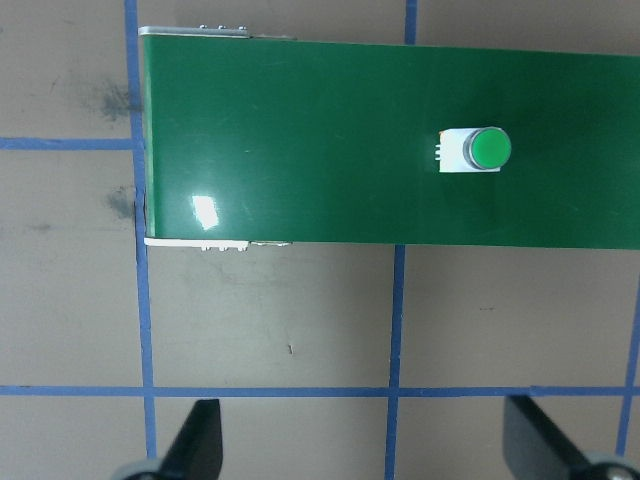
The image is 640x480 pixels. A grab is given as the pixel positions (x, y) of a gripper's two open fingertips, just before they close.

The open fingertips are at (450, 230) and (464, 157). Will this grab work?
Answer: No

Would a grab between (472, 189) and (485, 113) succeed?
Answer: Yes

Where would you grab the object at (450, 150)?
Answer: [[468, 115], [472, 185]]

